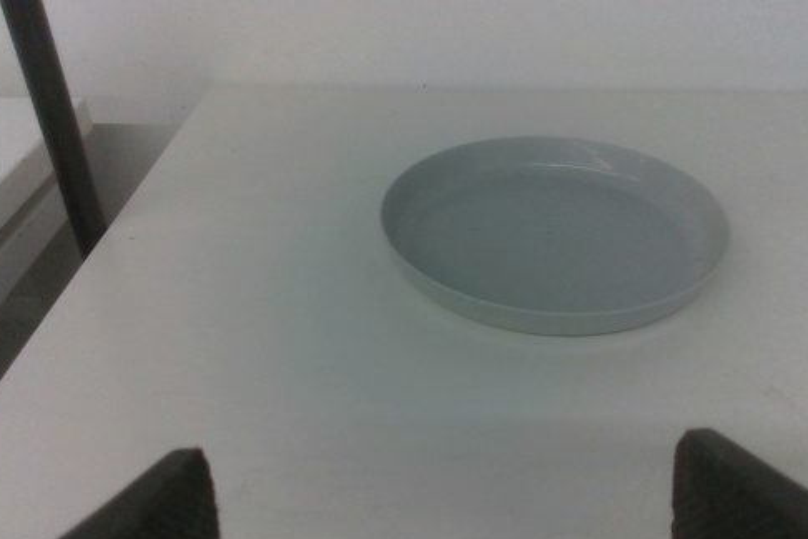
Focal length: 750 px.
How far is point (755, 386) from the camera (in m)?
0.321
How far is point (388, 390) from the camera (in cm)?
32.3
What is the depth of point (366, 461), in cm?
29.0
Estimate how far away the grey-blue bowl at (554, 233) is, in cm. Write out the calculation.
Real span: about 18.0 cm
Edges: (386, 236), (727, 236)
Apparent span = 727 - 386 = 341 px
Distance = focal length * real span / apparent span = 750 * 18.0 / 341 = 39.6 cm
